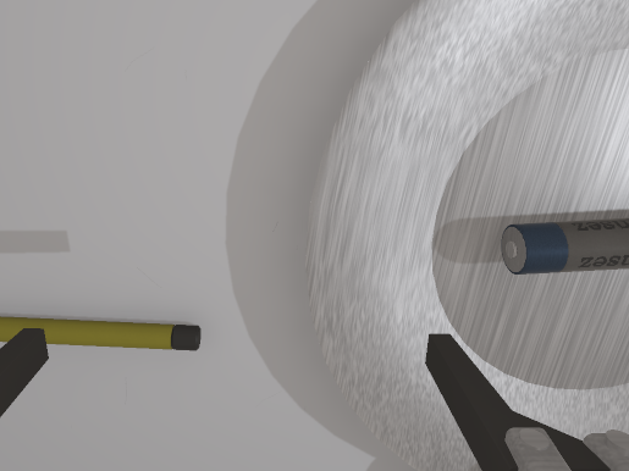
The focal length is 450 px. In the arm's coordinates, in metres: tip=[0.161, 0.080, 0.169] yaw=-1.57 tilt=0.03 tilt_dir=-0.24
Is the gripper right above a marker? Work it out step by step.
Marker: at (81, 332)
Spot straight below the gripper: (251, 241)
Error right in the image ≈ -0.076 m
Error up in the image ≈ -0.041 m
Image right, in the arm's axes = (cos(yaw), sin(yaw)) = (cos(-1.57), sin(-1.57)) = (0.001, -1.000)
Image up, in the arm's axes = (-sin(yaw), cos(yaw)) = (1.000, 0.001)
Move = error right × image right + error up × image up = -0.076 × (0.001, -1.000) + (-0.041) × (1.000, 0.001) = (-0.041, 0.076) m
Goal = tip + move = (0.161, 0.080) + (-0.041, 0.076) = (0.120, 0.156) m
Length of the move = √((-0.041)² + 0.076²) = 0.086 m
Lined up (within 0.02 m)? 0.086 ≥ 0.02, so no
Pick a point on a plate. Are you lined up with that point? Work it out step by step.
Plate: at (476, 156)
Spot straight below the gripper: (251, 241)
Error right in the image ≈ 0.095 m
Error up in the image ≈ 0.039 m
Image right, in the arm's axes = (cos(yaw), sin(yaw)) = (cos(-1.57), sin(-1.57)) = (0.001, -1.000)
Image up, in the arm's axes = (-sin(yaw), cos(yaw)) = (1.000, 0.001)
Move = error right × image right + error up × image up = 0.095 × (0.001, -1.000) + 0.039 × (1.000, 0.001) = (0.039, -0.095) m
Goal = tip + move = (0.161, 0.080) + (0.039, -0.095) = (0.200, -0.015) m
Length of the move = √(0.039² + (-0.095)²) = 0.103 m
Lined up (within 0.02 m)? 0.103 ≥ 0.02, so no
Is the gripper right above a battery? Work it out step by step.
Battery: at (581, 245)
Spot straight below the gripper: (251, 241)
Error right in the image ≈ 0.131 m
Error up in the image ≈ 0.007 m
Image right, in the arm's axes = (cos(yaw), sin(yaw)) = (cos(-1.57), sin(-1.57)) = (0.001, -1.000)
Image up, in the arm's axes = (-sin(yaw), cos(yaw)) = (1.000, 0.001)
Move = error right × image right + error up × image up = 0.131 × (0.001, -1.000) + 0.007 × (1.000, 0.001) = (0.007, -0.131) m
Goal = tip + move = (0.161, 0.080) + (0.007, -0.131) = (0.168, -0.051) m
Length of the move = √(0.007² + (-0.131)²) = 0.131 m
Lined up (within 0.02 m)? 0.131 ≥ 0.02, so no
